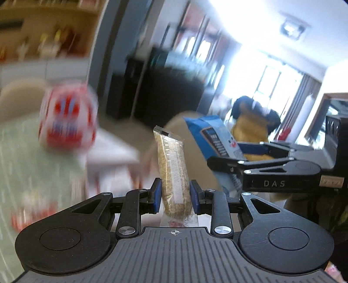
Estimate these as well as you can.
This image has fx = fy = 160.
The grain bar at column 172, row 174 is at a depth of 6 inches.
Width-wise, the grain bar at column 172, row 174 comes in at 1 inch.
